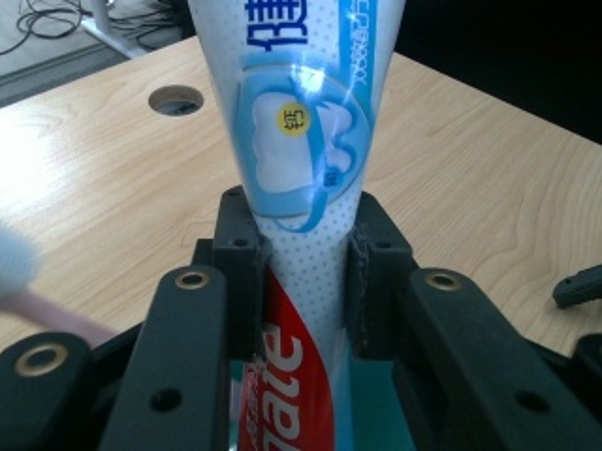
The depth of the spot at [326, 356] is 8.9 centimetres.
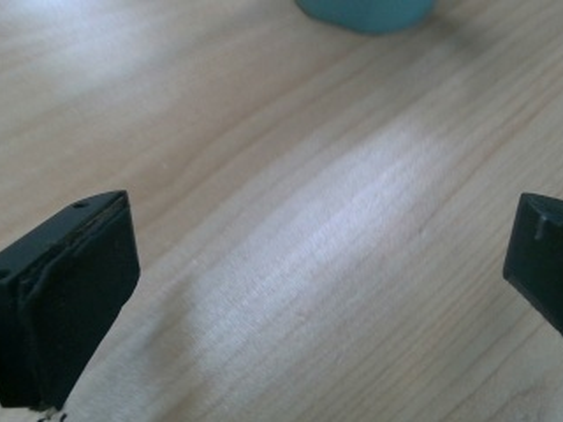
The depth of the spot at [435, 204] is 13.2 centimetres.
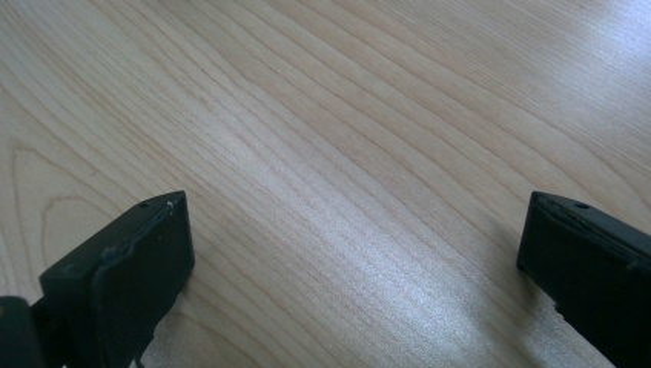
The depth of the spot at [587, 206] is 7.0 centimetres.
